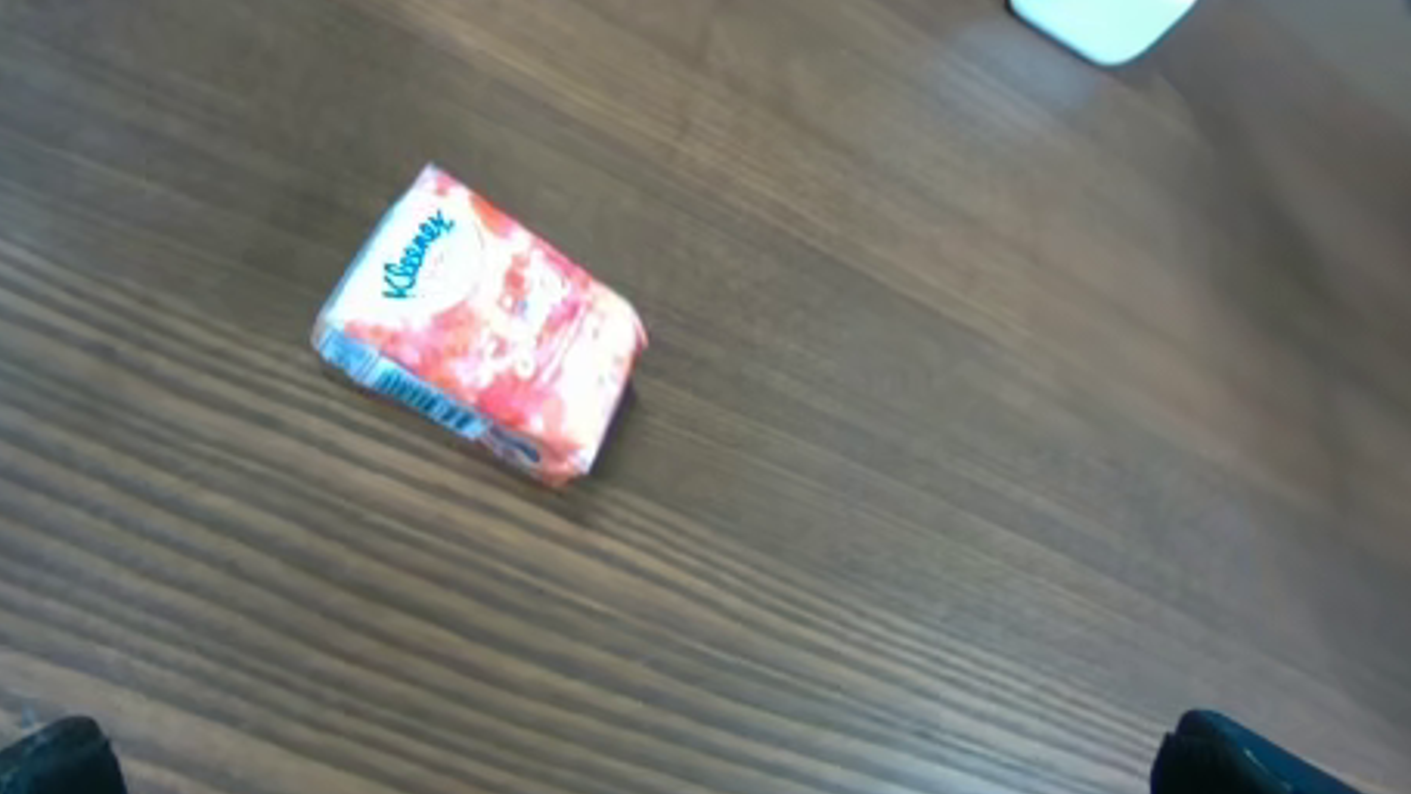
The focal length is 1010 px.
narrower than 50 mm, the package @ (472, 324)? nope
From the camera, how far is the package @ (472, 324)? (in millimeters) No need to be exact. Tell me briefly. Depth: 240 mm.
